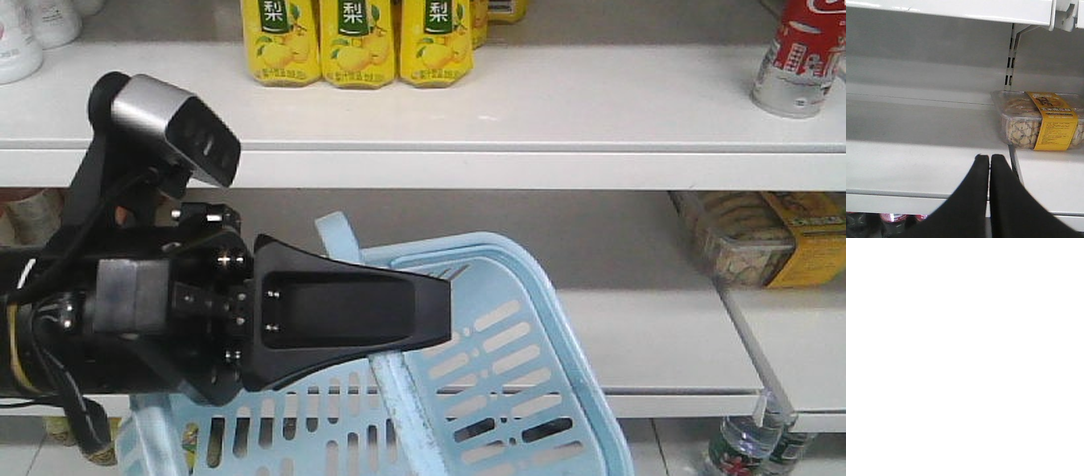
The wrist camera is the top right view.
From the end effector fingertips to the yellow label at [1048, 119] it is 0.374 m.
